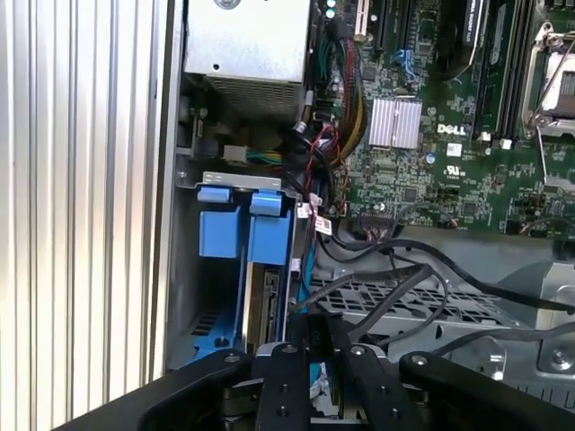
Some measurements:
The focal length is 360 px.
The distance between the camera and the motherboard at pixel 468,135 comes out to 13 in.
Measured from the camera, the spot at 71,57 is 13 in away.
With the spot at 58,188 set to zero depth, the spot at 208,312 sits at -2 in.
